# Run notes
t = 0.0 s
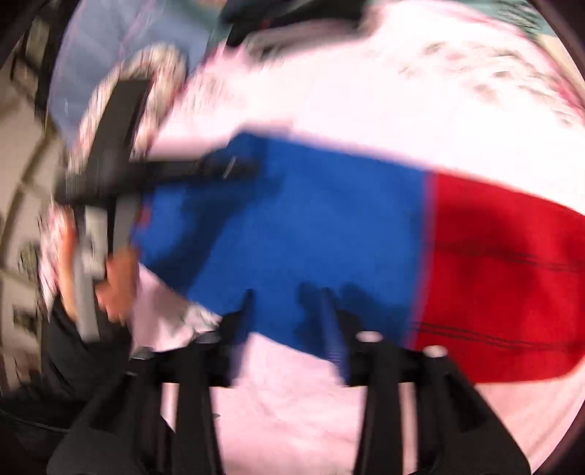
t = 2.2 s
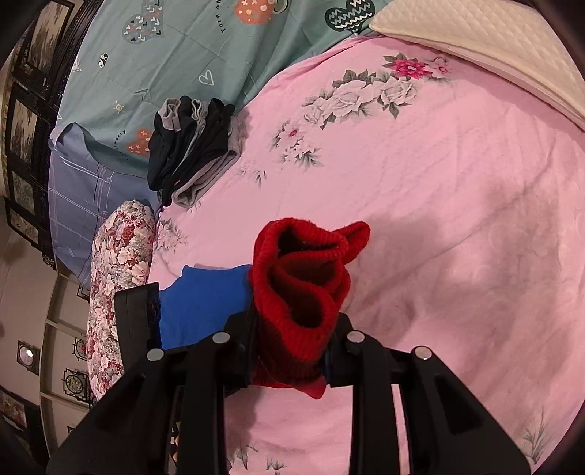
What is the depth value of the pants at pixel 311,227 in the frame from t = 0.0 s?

0.164 metres

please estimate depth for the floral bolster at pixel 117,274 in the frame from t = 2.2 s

0.573 metres

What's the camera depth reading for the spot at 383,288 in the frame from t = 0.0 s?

0.128 metres

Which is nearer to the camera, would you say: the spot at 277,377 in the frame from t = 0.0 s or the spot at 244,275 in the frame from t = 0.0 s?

the spot at 277,377 in the frame from t = 0.0 s

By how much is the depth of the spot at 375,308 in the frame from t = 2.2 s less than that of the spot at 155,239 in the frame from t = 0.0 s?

0.067 metres

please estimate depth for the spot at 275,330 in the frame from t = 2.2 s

0.085 metres

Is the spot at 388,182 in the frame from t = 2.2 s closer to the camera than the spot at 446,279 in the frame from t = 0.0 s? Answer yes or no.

no

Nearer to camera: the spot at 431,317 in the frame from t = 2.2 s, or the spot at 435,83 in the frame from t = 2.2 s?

the spot at 431,317 in the frame from t = 2.2 s

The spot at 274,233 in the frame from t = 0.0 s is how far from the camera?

0.174 metres

